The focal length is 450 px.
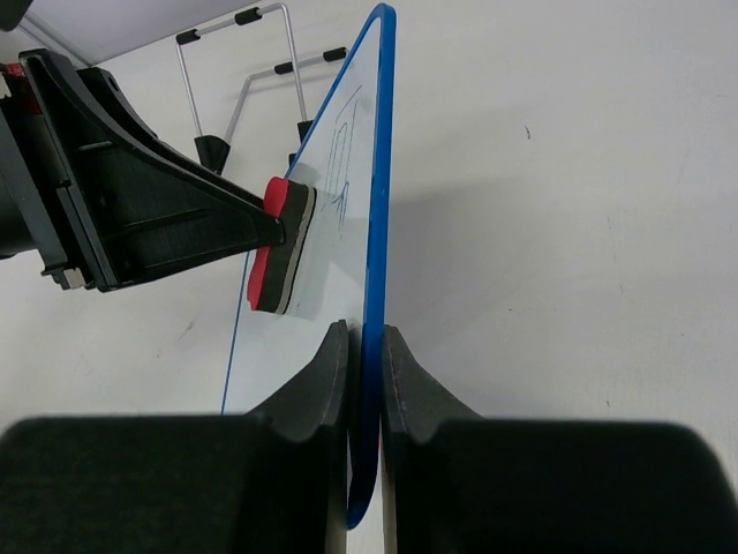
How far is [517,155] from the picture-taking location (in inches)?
13.87

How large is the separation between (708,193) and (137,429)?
34.4cm

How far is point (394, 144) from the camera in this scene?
41.6cm

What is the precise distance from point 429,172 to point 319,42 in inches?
10.35

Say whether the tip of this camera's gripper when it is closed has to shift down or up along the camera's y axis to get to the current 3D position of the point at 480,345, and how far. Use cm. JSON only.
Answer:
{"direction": "down", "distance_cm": 2.6}

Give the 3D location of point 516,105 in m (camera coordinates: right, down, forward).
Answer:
(0.121, -0.147, 0.370)

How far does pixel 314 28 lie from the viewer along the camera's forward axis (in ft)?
1.80

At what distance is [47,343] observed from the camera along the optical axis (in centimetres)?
56.0

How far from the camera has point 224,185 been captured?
0.23 meters

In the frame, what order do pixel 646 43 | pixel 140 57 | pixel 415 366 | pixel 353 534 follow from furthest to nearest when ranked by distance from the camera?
pixel 140 57 > pixel 646 43 > pixel 353 534 > pixel 415 366

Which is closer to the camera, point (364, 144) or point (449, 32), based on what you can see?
point (364, 144)

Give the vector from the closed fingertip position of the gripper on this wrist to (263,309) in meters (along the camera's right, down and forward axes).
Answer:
(-0.055, -0.003, 0.089)

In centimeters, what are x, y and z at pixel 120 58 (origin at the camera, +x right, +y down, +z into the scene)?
(-45.0, -40.5, 80.3)

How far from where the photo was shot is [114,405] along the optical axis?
0.46 metres

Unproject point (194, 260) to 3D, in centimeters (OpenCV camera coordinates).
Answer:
(-8.5, -1.1, 21.8)

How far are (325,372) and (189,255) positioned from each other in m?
0.14

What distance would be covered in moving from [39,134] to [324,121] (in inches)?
5.43

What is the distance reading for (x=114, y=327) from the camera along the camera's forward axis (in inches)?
19.95

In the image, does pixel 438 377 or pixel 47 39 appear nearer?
pixel 438 377

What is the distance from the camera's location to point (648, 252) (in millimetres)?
283

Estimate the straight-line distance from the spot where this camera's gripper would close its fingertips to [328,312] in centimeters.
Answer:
3.3

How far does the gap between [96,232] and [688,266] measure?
0.32m

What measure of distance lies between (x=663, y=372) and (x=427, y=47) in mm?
359

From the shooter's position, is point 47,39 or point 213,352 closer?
point 213,352

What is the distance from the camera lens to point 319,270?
20.2cm

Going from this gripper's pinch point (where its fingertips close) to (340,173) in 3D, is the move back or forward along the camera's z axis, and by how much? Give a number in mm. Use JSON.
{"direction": "forward", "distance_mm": 58}

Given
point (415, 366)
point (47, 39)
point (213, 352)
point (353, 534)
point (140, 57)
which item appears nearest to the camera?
point (415, 366)
